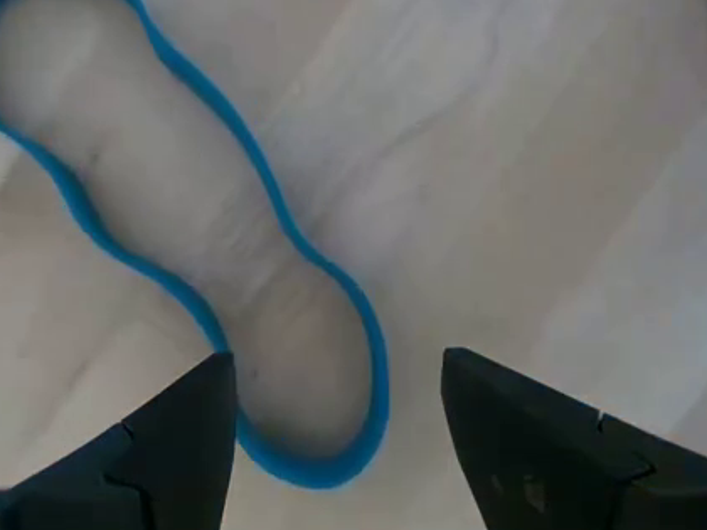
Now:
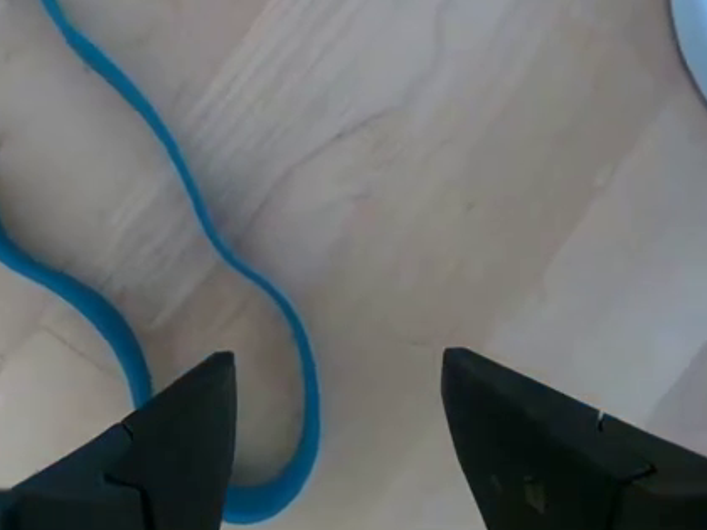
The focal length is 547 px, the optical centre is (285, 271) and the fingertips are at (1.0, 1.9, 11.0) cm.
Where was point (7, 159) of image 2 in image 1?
[108, 162]
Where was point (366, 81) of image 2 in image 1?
[426, 83]
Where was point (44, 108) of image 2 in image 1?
[139, 116]
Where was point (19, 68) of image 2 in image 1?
[117, 81]
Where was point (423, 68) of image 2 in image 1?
[478, 70]
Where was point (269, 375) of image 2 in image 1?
[338, 358]
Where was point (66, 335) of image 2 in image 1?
[158, 318]
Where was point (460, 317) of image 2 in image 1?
[510, 307]
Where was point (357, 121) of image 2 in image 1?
[418, 120]
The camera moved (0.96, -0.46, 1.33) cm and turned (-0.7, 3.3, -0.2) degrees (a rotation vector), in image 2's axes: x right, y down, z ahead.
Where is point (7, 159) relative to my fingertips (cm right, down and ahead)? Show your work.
In image 1: (108, 162)
Lens distortion: small
Without the rotation = (108, 162) rotated by (0.7, -3.3, 0.2) degrees = (72, 152)
Shift in x = 72 - 7 = 65 px
Pixels from centre = 72 - 285 = -213 px
Depth = (focal length * move right - pixels from centre * move ahead) / shift = (547 * 0.96 - (-213) * 1.33) / 65 = (525.12 - (-283.29)) / 65 = 808.41 / 65 = 12.4 cm
Right of the camera = (x - centre x) * depth / focal length = (7 - 285) * 12.4 / 547 = -6.3 cm
Down from the camera = (y - centre y) * depth / focal length = (159 - 271) * 12.4 / 547 = -2.5 cm
Offset = (right, down, depth) - fingertips = (-6.3, -2.5, 12.4) - (1.0, 1.9, 11.0) = (-7.3, -4.4, 1.4) cm
Is that point where the fingertips would close? no
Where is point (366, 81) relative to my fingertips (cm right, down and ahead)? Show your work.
In image 1: (426, 83)
Lens distortion: small
Without the rotation = (426, 83) rotated by (0.7, -3.3, 0.2) degrees = (394, 78)
Shift in x = 394 - 366 = 28 px
Pixels from centre = 394 - 285 = 109 px
Depth = (focal length * move right - pixels from centre * move ahead) / shift = (547 * 0.96 - 109 * 1.33) / 28 = (525.12 - 144.97) / 28 = 380.15 / 28 = 13.6 cm
Right of the camera = (x - centre x) * depth / focal length = (366 - 285) * 13.6 / 547 = 2.0 cm
Down from the camera = (y - centre y) * depth / focal length = (81 - 271) * 13.6 / 547 = -4.7 cm
Offset = (right, down, depth) - fingertips = (2.0, -4.7, 13.6) - (1.0, 1.9, 11.0) = (1.0, -6.6, 2.6) cm
Is that point where the fingertips would close? no
